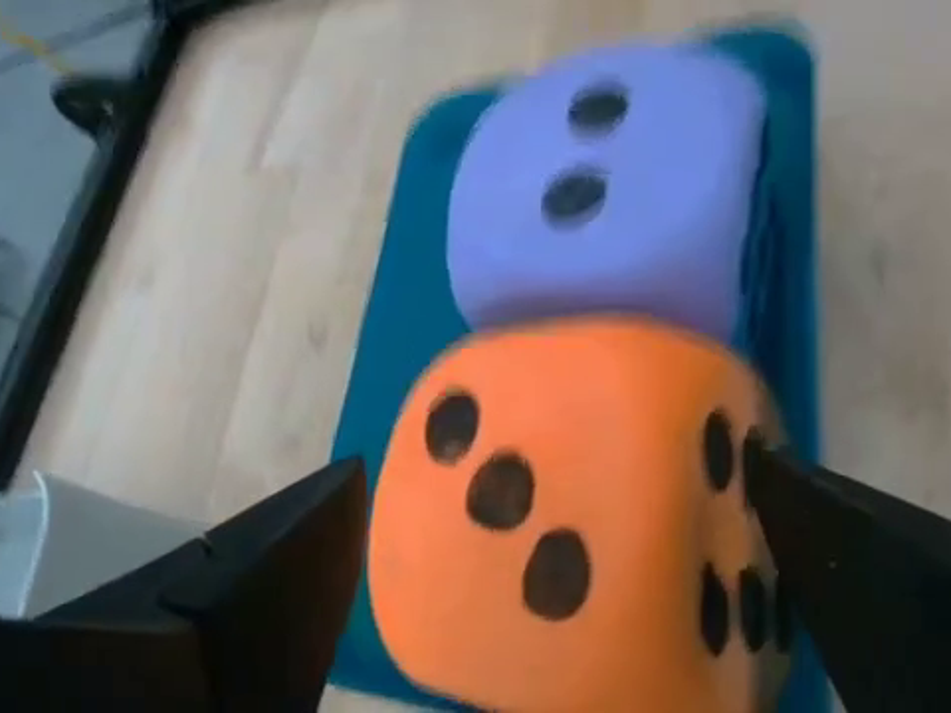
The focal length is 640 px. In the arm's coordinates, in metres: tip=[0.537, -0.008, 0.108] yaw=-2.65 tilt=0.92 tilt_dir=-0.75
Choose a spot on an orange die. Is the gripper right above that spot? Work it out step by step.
Orange die: at (583, 504)
Going straight down, the gripper lands at: (584, 500)
Error right in the image ≈ 0.000 m
Error up in the image ≈ -0.001 m
Image right, in the arm's axes = (cos(yaw), sin(yaw)) = (cos(-2.65), sin(-2.65)) = (-0.882, -0.472)
Image up, in the arm's axes = (-sin(yaw), cos(yaw)) = (0.472, -0.882)
Move = error right × image right + error up × image up = 0.000 × (-0.882, -0.472) + (-0.001) × (0.472, -0.882) = (0.000, 0.001) m
Target = tip + move = (0.537, -0.008) + (0.000, 0.001) = (0.537, -0.007) m
Distance to move = √(0.000² + 0.001²) = 0.001 m
Lined up (within 0.02 m)? 0.001 < 0.02, so yes
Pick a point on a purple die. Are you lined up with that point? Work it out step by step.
Purple die: at (597, 189)
Going straight down, the gripper lands at: (584, 500)
Error right in the image ≈ 0.008 m
Error up in the image ≈ 0.075 m
Image right, in the arm's axes = (cos(yaw), sin(yaw)) = (cos(-2.65), sin(-2.65)) = (-0.882, -0.472)
Image up, in the arm's axes = (-sin(yaw), cos(yaw)) = (0.472, -0.882)
Move = error right × image right + error up × image up = 0.008 × (-0.882, -0.472) + 0.075 × (0.472, -0.882) = (0.028, -0.070) m
Target = tip + move = (0.537, -0.008) + (0.028, -0.070) = (0.565, -0.078) m
Distance to move = √(0.028² + (-0.070)²) = 0.075 m
Lined up (within 0.02 m)? 0.075 ≥ 0.02, so no
